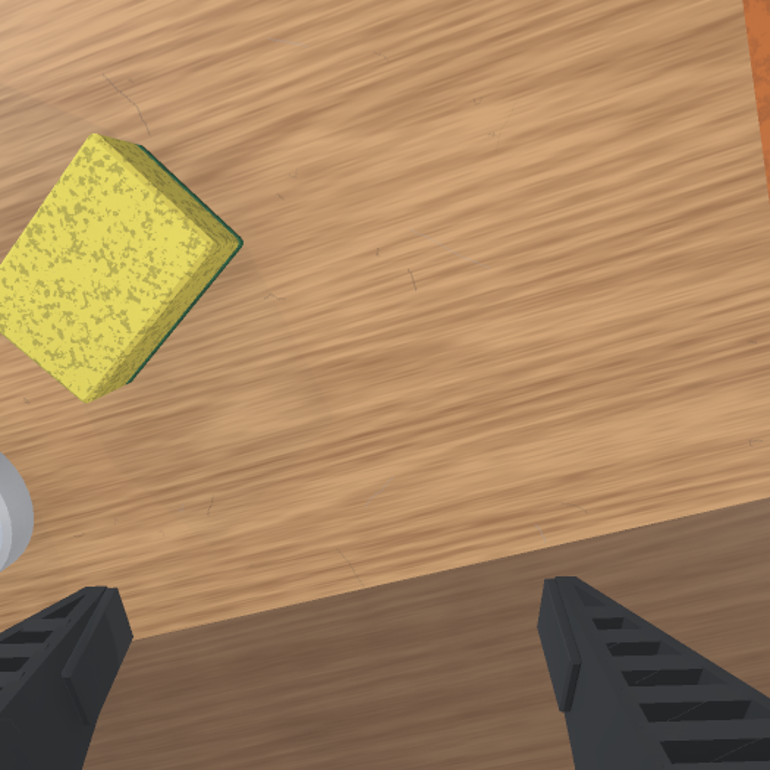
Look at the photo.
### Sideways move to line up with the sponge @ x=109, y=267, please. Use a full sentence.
The lateral shift required before the jaws line up with the sponge @ x=109, y=267 is 10 centimetres left.

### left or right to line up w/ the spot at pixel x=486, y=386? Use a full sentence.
In the photo, the spot at pixel x=486, y=386 is found to the right of the gripper.

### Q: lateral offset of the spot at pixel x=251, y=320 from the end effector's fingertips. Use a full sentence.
I need to move sideways to line up with the spot at pixel x=251, y=320, and the move is 6 centimetres left.

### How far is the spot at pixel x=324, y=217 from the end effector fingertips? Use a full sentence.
The straight-line distance between the gripper tips and the spot at pixel x=324, y=217 is 21 centimetres.

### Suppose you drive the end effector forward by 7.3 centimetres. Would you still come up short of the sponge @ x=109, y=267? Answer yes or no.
yes

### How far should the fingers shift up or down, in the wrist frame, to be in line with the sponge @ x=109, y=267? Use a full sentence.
The TCP, moving up or down in the tool frame to center on the sponge @ x=109, y=267, needs to go 1 centimetre up.

